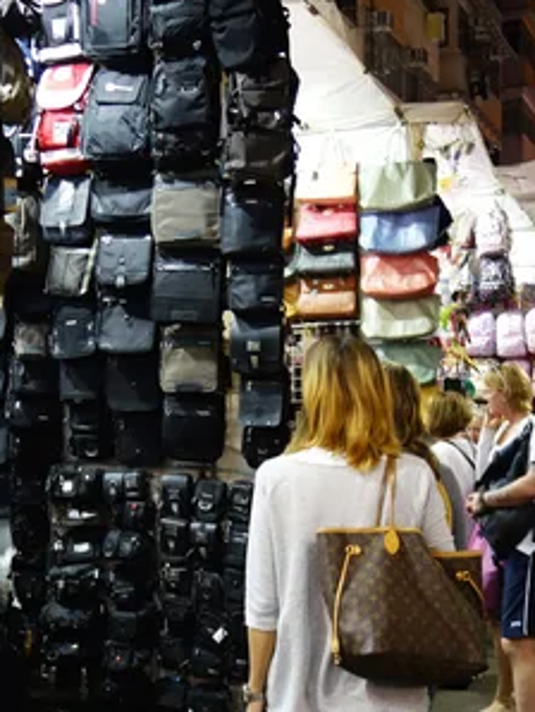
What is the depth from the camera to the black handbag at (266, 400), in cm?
581.2
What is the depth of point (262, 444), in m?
5.812
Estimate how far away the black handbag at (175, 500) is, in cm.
591.8
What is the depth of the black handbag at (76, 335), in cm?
617.6
